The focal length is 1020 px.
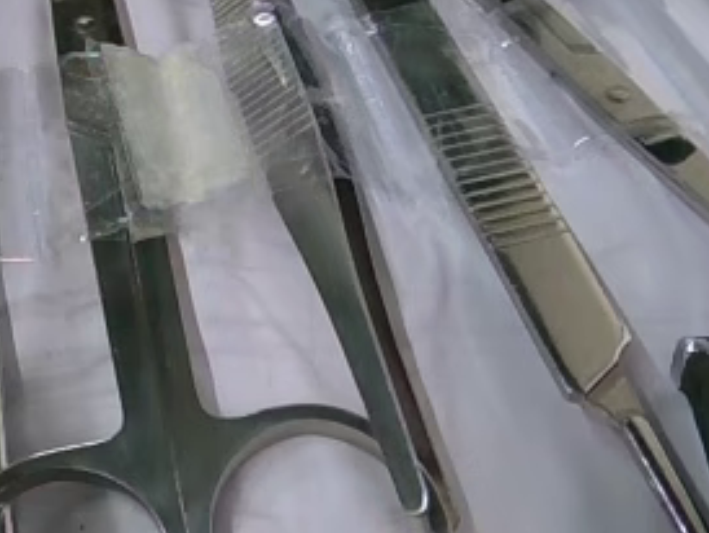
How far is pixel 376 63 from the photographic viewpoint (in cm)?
14.4

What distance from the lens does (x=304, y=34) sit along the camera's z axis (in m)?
0.147

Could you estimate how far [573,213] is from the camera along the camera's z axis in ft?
0.416

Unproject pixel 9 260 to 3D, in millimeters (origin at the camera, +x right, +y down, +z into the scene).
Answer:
(-40, -1, 115)

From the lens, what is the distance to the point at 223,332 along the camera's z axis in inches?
4.35

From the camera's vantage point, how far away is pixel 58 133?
0.129 meters

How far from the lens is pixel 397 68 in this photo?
14.1 centimetres

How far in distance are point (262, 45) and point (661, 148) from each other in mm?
54

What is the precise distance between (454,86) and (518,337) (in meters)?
0.041

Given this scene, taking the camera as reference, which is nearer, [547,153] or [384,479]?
[384,479]

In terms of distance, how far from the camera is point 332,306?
0.113 m

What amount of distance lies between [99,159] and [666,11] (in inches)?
3.40

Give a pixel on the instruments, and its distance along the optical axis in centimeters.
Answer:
[153,353], 10.7 centimeters

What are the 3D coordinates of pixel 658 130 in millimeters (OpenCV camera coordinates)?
(38, -17, 136)

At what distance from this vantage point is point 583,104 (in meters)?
0.140

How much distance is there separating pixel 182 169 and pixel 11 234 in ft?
0.074

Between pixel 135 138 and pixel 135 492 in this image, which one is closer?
pixel 135 492
